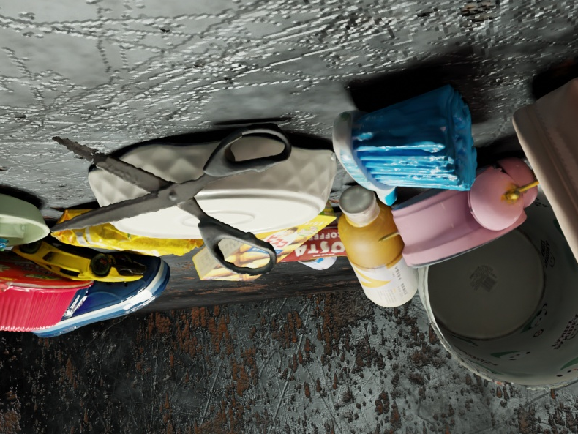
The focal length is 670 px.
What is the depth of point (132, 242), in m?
0.675
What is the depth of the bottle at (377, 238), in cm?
74.5
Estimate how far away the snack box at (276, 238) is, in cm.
72.2
